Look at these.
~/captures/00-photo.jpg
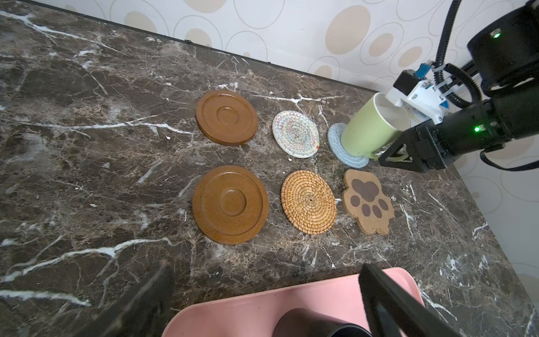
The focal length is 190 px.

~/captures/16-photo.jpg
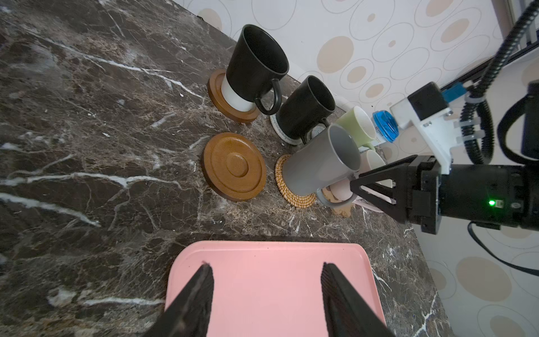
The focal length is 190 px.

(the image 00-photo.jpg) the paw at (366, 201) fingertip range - 33.6 cm
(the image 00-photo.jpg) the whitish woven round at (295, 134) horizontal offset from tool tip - right: 6.1 cm
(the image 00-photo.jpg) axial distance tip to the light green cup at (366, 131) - 27.3 cm
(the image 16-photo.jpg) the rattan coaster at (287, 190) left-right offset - right: 4.0 cm
